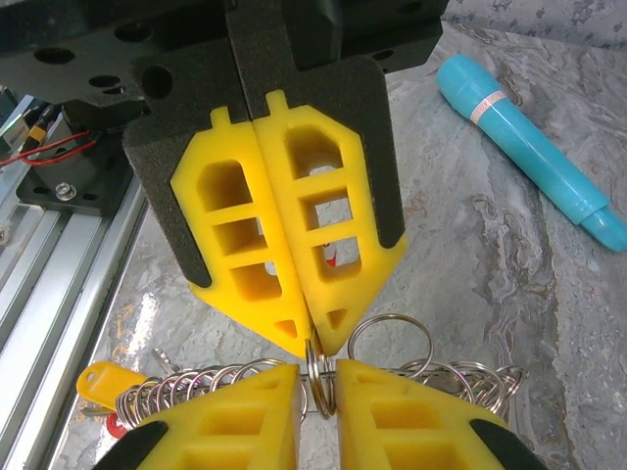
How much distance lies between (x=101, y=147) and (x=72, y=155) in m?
0.02

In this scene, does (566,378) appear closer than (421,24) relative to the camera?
No

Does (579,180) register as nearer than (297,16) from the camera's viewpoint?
No

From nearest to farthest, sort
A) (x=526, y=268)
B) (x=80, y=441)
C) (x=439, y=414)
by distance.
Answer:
1. (x=439, y=414)
2. (x=80, y=441)
3. (x=526, y=268)

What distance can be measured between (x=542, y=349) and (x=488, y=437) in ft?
0.84

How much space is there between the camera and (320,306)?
8.9 cm

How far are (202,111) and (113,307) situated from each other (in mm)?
218

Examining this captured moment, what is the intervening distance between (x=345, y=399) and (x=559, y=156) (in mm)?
350

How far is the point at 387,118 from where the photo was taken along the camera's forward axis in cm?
7.3

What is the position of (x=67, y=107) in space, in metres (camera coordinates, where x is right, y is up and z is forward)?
(-0.191, 0.099, 0.292)

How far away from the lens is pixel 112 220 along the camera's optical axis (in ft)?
0.92

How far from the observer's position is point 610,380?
0.26 meters

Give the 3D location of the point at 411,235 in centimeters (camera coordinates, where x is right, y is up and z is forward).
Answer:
(7.8, 0.0, 30.8)

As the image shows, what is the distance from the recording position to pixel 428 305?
277mm

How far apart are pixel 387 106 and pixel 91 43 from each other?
0.06 metres

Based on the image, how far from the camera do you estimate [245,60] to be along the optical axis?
68mm

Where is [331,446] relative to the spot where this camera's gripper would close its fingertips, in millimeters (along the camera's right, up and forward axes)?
(9, -87, 127)

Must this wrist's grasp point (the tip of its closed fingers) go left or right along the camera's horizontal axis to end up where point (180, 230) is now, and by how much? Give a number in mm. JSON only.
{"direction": "left", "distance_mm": 30}

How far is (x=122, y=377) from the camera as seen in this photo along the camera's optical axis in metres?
0.21

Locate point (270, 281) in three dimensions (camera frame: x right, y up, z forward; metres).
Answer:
(-0.011, -0.011, 0.095)

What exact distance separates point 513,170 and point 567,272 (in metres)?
0.11

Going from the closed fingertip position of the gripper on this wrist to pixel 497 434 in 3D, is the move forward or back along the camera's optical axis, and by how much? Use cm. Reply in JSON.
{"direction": "back", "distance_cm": 3.4}

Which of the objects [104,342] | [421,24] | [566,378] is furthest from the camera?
[566,378]

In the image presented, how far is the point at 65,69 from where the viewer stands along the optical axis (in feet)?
0.25

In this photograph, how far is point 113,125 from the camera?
0.997 ft

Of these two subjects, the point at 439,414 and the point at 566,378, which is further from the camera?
the point at 566,378

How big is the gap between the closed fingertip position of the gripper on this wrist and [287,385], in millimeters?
18
